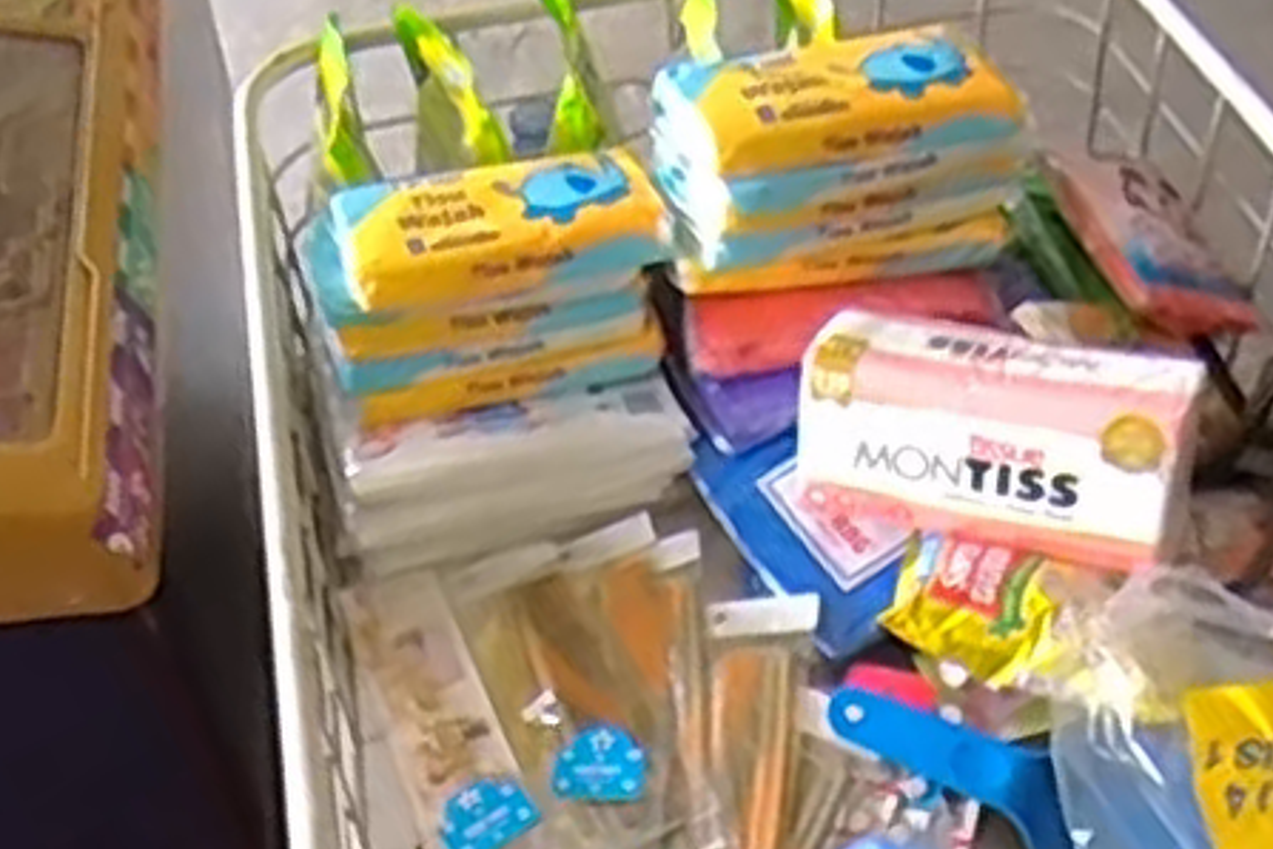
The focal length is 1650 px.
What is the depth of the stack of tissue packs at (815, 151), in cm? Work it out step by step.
Edge pixels: (653, 175), (1024, 107)
Actual size ≈ 22.2 cm
Size in the image = √((1024 - 653)² + (175 - 107)²) = 377 px
Depth = focal length · actual size / size in the image = 1650 · 22.2 / 377 = 97.2 cm
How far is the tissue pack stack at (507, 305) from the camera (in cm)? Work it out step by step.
Edge pixels: (304, 294), (673, 228)
Actual size ≈ 22.7 cm
Size in the image = √((673 - 304)² + (294 - 228)²) = 375 px
Depth = focal length · actual size / size in the image = 1650 · 22.7 / 375 = 99.9 cm
